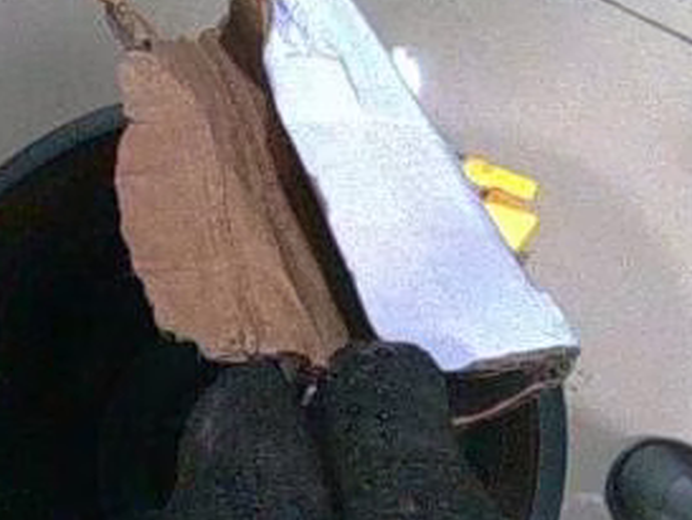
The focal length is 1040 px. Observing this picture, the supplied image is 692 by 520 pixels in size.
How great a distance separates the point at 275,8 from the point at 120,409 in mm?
444

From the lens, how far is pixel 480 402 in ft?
0.342

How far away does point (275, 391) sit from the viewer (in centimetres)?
8.8

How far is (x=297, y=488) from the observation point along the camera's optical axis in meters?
0.072

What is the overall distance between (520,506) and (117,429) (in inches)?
10.95

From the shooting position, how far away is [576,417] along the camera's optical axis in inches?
23.55

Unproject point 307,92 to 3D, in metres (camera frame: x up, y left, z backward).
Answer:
(0.021, 0.005, -0.133)

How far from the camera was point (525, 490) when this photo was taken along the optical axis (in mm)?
348

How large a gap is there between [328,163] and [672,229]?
0.537 m

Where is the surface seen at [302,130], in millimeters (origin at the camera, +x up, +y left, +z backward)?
(16, 6, -127)

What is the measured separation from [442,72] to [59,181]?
328 millimetres

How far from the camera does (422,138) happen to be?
12.7cm

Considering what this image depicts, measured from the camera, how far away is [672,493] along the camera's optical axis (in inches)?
22.35

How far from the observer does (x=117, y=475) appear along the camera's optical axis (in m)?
0.553

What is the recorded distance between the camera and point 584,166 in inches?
24.95

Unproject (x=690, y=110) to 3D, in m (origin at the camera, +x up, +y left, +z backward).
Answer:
(0.087, -0.202, -0.643)

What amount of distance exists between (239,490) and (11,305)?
36.6 cm
